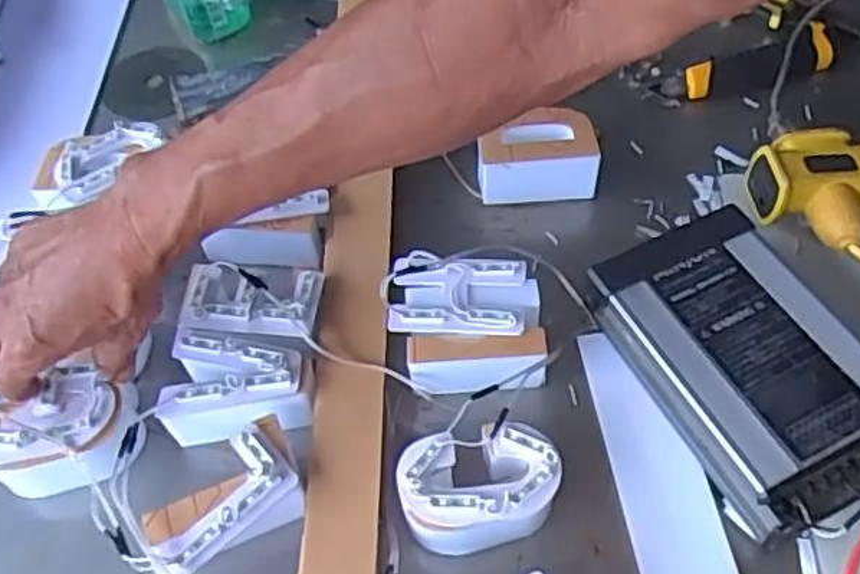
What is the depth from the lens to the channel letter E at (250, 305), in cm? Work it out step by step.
Opposite edges: (184, 294), (319, 305)
Real span across the view ≈ 8.5 cm
Span in pixels = √((319 - 184)² + (305 - 294)²) = 135 px
Focal length ≈ 840 px
Distance from the camera = focal length × real span / span in pixels = 840 × 8.5 / 135 = 52.9 cm
